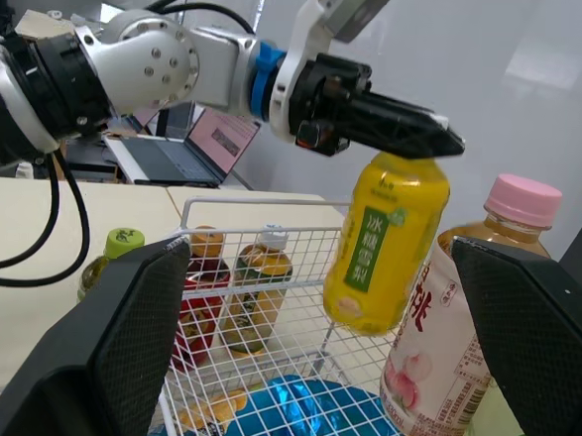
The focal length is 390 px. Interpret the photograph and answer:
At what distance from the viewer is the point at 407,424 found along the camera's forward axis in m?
0.232

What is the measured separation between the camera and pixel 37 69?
0.734 feet

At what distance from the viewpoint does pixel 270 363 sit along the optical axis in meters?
0.442

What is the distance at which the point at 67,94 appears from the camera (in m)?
0.230

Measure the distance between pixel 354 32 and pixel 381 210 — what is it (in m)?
0.120

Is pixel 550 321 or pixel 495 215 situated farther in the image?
pixel 495 215

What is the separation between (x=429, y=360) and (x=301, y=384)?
0.122m

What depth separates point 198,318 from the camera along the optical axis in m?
0.393

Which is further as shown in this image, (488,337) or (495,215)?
(495,215)

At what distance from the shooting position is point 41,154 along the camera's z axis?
243 mm

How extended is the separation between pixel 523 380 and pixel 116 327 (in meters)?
0.075

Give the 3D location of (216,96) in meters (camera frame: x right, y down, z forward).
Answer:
(-0.055, -0.089, 0.281)

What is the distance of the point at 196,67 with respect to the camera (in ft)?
0.873

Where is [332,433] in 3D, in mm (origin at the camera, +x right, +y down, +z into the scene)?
(30, 156, 280)

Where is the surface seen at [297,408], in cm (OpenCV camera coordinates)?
(0.5, 14.0, 28.5)

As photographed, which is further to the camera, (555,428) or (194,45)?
(194,45)

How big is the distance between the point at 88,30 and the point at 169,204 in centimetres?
48.8

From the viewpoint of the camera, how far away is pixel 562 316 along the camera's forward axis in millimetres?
65

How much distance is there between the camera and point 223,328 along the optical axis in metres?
0.420

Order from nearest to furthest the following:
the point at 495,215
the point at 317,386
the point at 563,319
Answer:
1. the point at 563,319
2. the point at 495,215
3. the point at 317,386

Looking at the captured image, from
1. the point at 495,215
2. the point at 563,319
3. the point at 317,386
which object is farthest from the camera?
the point at 317,386

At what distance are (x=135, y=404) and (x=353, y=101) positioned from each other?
21.9 cm

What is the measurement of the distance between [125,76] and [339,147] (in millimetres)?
147
